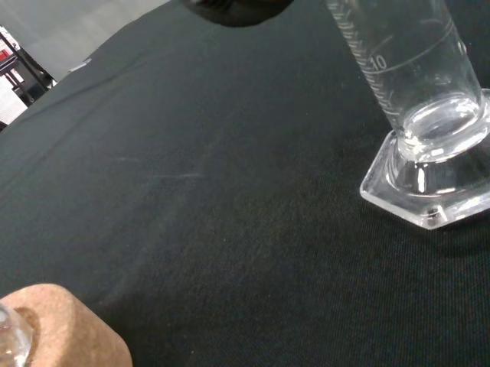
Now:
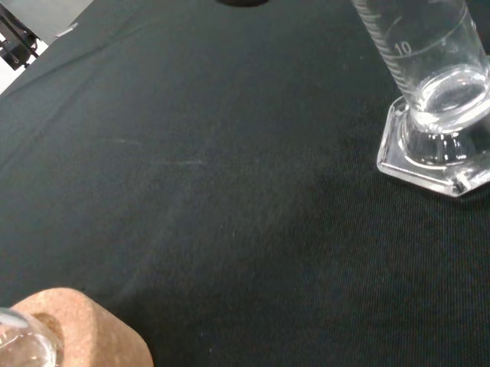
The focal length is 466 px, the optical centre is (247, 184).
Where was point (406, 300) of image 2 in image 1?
[395, 296]
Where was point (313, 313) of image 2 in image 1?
[300, 311]
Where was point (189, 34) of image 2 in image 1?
[195, 63]
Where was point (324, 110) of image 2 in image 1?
[320, 124]
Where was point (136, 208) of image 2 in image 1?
[130, 219]
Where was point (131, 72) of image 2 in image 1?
[137, 98]
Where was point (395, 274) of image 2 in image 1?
[385, 271]
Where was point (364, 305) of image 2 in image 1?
[352, 302]
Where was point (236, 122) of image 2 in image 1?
[235, 138]
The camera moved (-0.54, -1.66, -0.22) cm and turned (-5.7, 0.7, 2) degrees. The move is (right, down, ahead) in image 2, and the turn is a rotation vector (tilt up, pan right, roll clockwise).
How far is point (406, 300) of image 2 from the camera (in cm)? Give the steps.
Match in image 1: (395, 296)
Lens distortion: small
Without the rotation = (395, 296) rotated by (5.7, -0.7, -2) degrees = (389, 243)
Disparity in y = 243 - 300 = -57 px
Pixels from centre = 243 - 184 = 59 px
Depth = (focal length * move down - pixels from centre * move ahead) / disparity = (466 * (-1.66) - 59 * (-0.22)) / (-57) = (-773.56 - (-12.98)) / (-57) = -760.58 / (-57) = 13.3 cm
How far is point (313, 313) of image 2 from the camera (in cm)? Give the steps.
Match in image 1: (300, 311)
Lens distortion: small
Without the rotation = (300, 311) rotated by (5.7, -0.7, -2) degrees = (297, 260)
Disparity in y = 260 - 313 = -53 px
Pixels from centre = 260 - 184 = 76 px
Depth = (focal length * move down - pixels from centre * move ahead) / disparity = (466 * (-1.66) - 76 * (-0.22)) / (-53) = (-773.56 - (-16.72)) / (-53) = -756.84 / (-53) = 14.3 cm
